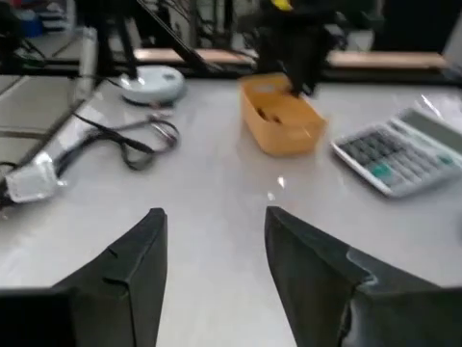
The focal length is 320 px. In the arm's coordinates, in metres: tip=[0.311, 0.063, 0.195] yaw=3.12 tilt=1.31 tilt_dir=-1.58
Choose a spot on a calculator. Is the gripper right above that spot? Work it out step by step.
Calculator: at (407, 152)
Going straight down, the gripper lands: below the image
Error right in the image ≈ 0.276 m
Error up in the image ≈ 0.282 m
Image right, in the arm's axes = (cos(yaw), sin(yaw)) = (cos(3.12), sin(3.12)) = (-1.000, 0.022)
Image up, in the arm's axes = (-sin(yaw), cos(yaw)) = (-0.022, -1.000)
Move = error right × image right + error up × image up = 0.276 × (-1.000, 0.022) + 0.282 × (-0.022, -1.000) = (-0.282, -0.276) m
Target = tip + move = (0.311, 0.063) + (-0.282, -0.276) = (0.029, -0.213) m
Distance to move = √((-0.282)² + (-0.276)²) = 0.395 m
Lined up (within 0.02 m)? 0.395 ≥ 0.02, so no
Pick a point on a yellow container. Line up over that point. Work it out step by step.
Yellow container: at (285, 124)
Going straight down, the gripper lands: below the image
Error right in the image ≈ 0.111 m
Error up in the image ≈ 0.302 m
Image right, in the arm's axes = (cos(yaw), sin(yaw)) = (cos(3.12), sin(3.12)) = (-1.000, 0.022)
Image up, in the arm's axes = (-sin(yaw), cos(yaw)) = (-0.022, -1.000)
Move = error right × image right + error up × image up = 0.111 × (-1.000, 0.022) + 0.302 × (-0.022, -1.000) = (-0.118, -0.300) m
Target = tip + move = (0.311, 0.063) + (-0.118, -0.300) = (0.193, -0.237) m
Distance to move = √((-0.118)² + (-0.300)²) = 0.322 m
Lined up to begin with (within 0.02 m)? 0.322 ≥ 0.02, so no
